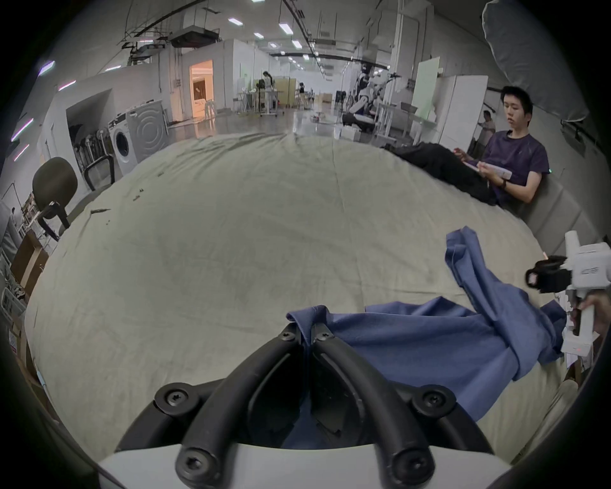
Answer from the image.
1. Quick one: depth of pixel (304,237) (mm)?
roughly 273 millimeters
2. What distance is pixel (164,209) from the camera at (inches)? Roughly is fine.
roughly 12 inches
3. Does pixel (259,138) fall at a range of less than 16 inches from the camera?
nope
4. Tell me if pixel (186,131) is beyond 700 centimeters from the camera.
nope
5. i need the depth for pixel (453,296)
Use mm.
roughly 212 millimeters
